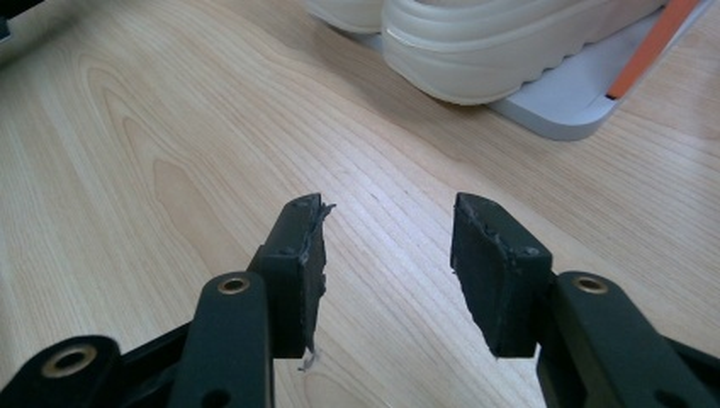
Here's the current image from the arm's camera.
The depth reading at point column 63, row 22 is 36.4 cm.
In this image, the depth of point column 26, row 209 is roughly 24.3 cm.
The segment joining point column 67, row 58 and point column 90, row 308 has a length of 25.7 cm.
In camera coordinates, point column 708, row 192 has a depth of 17.0 cm.
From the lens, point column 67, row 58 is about 32.9 cm away.
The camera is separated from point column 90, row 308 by 19.6 cm.
